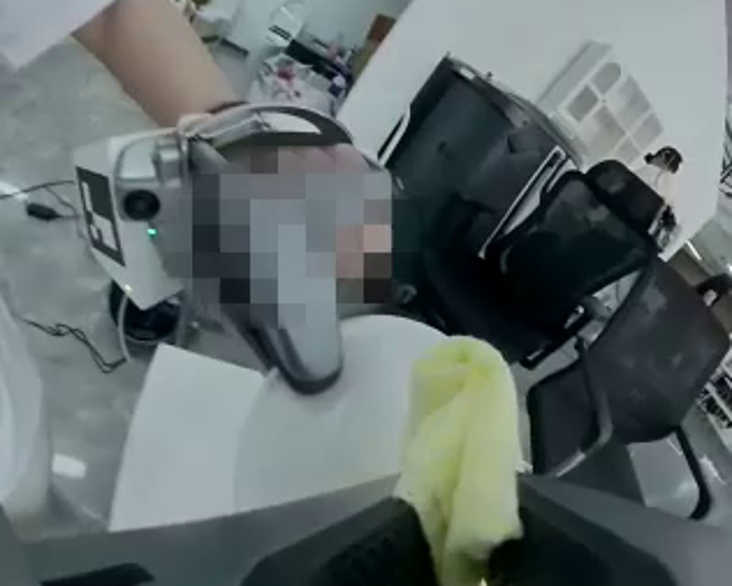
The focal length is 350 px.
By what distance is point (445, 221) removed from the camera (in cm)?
129.9

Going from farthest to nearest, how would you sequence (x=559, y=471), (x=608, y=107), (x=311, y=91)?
(x=608, y=107) → (x=311, y=91) → (x=559, y=471)

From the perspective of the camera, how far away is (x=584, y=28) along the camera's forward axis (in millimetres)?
1723

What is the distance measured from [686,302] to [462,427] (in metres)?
1.116

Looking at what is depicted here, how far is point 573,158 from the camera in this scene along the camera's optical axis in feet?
4.038

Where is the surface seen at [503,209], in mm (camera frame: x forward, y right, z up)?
(1348, 559, 355)

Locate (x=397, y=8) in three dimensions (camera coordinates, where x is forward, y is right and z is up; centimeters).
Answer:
(345.5, 16.1, 330.6)

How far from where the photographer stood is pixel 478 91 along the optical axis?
1208 mm

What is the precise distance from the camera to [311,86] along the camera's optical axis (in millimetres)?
1734

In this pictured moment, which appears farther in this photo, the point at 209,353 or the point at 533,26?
the point at 533,26

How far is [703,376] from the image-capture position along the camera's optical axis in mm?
749

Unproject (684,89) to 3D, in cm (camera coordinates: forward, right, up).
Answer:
(183.3, 247.8, 176.7)

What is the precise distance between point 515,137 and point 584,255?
0.534 meters

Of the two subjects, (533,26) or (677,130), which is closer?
(533,26)

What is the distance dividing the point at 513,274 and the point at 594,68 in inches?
69.86

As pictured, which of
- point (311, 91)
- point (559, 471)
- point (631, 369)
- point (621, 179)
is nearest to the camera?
point (559, 471)

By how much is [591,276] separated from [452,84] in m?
1.030

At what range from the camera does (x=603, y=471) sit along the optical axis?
0.765 metres

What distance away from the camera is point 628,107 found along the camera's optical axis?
6.355ft

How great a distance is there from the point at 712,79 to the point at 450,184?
292.7 centimetres

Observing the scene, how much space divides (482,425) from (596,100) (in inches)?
109.84

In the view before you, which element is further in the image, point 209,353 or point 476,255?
point 476,255

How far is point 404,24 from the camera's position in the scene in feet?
4.173
